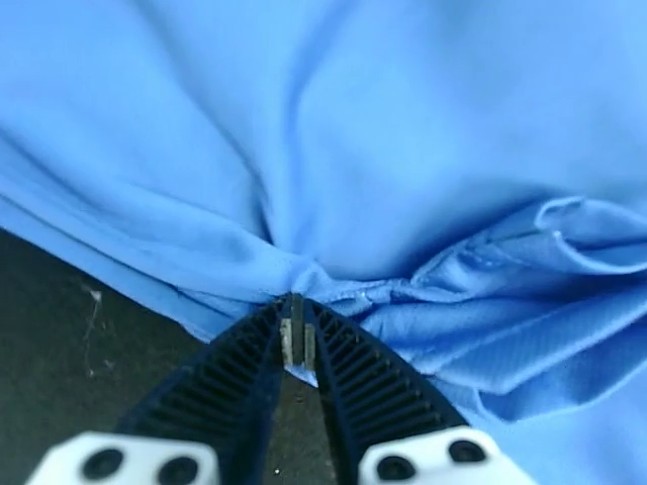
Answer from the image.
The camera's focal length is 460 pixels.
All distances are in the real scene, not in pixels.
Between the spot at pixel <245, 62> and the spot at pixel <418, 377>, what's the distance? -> 8.4 centimeters
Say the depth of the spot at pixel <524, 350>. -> 12.9 centimeters
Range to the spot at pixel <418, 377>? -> 9.5 centimeters
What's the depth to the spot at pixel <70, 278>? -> 14.5 centimeters
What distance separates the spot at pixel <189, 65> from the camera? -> 11.6 centimeters
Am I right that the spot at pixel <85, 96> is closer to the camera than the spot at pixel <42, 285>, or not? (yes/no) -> Yes
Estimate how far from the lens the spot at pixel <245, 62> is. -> 11.4 centimeters
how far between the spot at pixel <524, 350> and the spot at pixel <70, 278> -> 13.7 centimeters
